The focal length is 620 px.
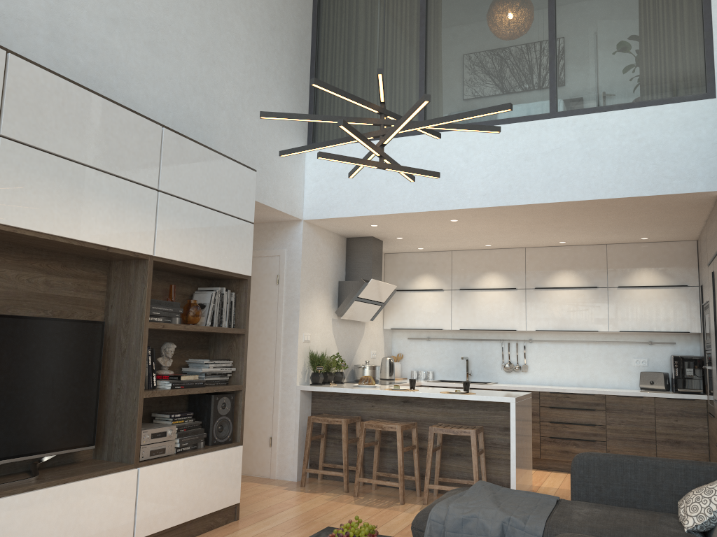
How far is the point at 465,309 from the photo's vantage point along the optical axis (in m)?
7.26

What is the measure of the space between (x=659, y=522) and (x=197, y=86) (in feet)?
13.0

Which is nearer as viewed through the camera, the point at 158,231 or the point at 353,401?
the point at 158,231

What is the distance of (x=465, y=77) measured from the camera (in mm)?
5459

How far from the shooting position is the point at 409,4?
5.78 metres

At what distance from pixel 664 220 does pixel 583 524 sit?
3504 millimetres

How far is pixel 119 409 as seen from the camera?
3518 mm

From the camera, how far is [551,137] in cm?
504

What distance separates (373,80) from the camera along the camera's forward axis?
584cm

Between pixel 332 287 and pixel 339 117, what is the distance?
379 cm

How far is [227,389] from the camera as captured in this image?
13.8 feet

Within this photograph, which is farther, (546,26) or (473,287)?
(473,287)

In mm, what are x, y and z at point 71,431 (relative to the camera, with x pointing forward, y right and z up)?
(3263, -1510, -859)

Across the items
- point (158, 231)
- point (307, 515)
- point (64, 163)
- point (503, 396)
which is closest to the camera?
point (64, 163)

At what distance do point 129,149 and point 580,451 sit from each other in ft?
17.1

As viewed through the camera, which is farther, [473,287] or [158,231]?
[473,287]

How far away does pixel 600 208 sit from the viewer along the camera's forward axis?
510 cm

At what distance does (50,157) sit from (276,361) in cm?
324

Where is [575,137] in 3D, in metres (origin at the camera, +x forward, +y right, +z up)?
(4.95, 1.73, 1.05)

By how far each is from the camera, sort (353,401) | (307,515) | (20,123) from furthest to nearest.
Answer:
(353,401) > (307,515) > (20,123)

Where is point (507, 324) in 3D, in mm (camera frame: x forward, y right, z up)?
(7039, 1687, -631)

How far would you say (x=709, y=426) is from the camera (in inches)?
227

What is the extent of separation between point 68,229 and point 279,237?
301 centimetres
